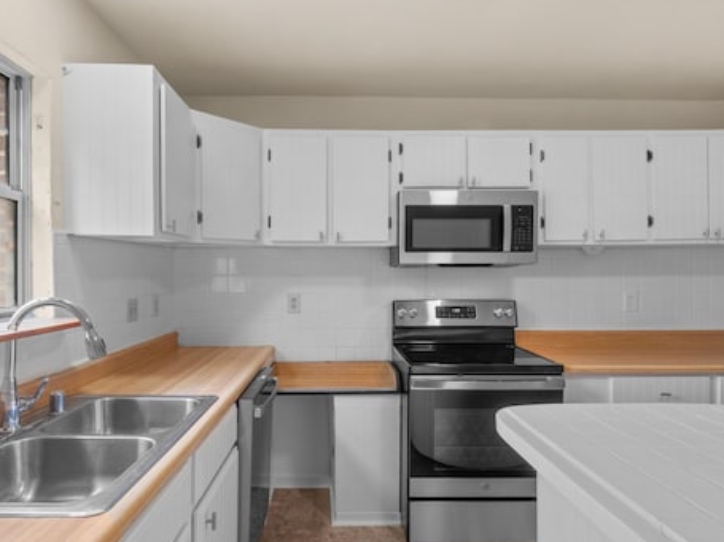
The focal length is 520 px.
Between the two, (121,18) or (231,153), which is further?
(231,153)

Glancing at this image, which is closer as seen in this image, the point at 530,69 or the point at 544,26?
the point at 544,26

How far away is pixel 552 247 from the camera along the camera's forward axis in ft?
10.7

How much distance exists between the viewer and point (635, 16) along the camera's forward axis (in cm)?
234

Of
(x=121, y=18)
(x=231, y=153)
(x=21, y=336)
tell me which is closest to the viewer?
(x=21, y=336)

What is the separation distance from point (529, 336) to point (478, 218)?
870 millimetres

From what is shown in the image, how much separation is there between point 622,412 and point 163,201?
5.77 ft

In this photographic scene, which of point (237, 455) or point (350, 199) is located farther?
point (350, 199)

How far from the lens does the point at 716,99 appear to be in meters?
3.40

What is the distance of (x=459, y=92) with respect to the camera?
322 centimetres

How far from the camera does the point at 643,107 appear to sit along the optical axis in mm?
3394

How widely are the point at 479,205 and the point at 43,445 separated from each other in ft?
7.45

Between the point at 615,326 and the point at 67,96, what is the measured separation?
317 cm

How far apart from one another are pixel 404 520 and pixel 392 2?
239 cm

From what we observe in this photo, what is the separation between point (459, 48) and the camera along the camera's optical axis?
2.61m

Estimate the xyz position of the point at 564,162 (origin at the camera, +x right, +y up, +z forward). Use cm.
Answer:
(113, 60, 299)

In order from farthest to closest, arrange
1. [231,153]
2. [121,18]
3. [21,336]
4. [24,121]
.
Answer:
[231,153] → [121,18] → [24,121] → [21,336]

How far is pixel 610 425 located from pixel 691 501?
17.3 inches

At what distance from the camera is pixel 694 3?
2.25m

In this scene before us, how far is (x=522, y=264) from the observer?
308cm

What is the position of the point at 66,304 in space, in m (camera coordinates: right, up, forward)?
(-0.80, -0.09, 1.36)

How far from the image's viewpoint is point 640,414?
52.7 inches

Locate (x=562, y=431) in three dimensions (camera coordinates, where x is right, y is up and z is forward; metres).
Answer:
(0.45, -0.36, 1.17)
